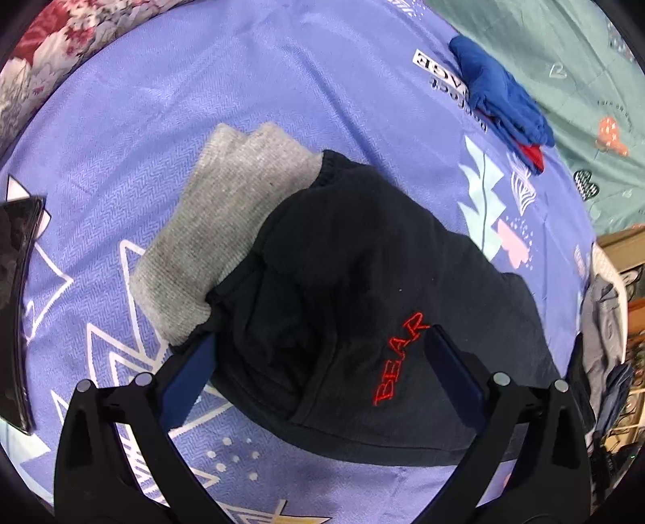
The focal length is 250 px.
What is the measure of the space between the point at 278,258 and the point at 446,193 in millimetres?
171

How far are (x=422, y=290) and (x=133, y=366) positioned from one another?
15.6 cm

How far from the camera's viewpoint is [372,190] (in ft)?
0.36

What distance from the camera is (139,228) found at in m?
0.10

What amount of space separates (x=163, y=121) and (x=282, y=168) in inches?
3.90

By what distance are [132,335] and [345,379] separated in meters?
0.11

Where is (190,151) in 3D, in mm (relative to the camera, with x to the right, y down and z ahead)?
(-78, -63, 122)

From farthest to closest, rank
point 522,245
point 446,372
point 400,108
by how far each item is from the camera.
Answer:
point 522,245, point 400,108, point 446,372

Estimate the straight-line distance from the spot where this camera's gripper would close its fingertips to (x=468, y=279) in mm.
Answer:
97

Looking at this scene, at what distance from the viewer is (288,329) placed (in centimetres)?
10.1

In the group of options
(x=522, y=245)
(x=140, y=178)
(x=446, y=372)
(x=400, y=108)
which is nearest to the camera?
(x=446, y=372)

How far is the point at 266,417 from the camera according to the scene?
9.4 centimetres

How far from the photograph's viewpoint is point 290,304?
10.1cm

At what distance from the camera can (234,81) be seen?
139 mm

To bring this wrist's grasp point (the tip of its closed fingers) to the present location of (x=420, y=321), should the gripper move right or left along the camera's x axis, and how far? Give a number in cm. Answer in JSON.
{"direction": "right", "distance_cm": 5.3}

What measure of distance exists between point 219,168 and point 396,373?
129 millimetres

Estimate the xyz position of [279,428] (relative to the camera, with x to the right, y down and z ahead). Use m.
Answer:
(-0.020, 0.081, 0.095)

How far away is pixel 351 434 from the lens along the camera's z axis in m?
0.10

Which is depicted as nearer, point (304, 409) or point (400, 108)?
point (304, 409)

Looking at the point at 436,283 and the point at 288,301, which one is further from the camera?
the point at 436,283

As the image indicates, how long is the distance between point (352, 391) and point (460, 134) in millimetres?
274

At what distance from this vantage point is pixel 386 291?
110 millimetres

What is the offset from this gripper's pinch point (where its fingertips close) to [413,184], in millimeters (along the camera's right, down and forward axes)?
(73, -93, 50)

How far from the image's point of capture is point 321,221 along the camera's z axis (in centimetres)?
10.1

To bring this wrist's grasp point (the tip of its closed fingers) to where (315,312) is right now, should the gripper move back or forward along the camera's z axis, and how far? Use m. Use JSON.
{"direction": "back", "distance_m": 0.025}

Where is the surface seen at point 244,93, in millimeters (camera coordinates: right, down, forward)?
(-55, -116, 142)
